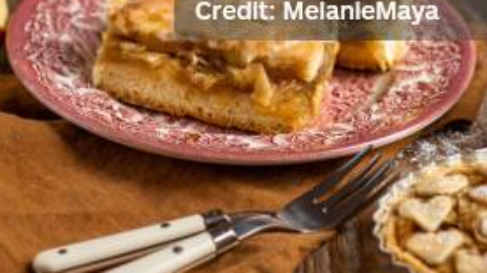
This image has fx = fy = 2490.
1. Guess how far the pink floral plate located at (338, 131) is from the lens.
105.5 centimeters
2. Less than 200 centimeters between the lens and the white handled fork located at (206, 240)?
Yep
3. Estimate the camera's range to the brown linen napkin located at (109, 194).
103.0 centimeters
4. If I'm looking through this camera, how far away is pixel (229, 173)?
104.4 centimeters
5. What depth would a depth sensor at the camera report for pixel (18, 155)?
105.4 centimeters
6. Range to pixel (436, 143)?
107.2 centimeters
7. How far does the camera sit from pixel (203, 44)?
107.7 centimeters
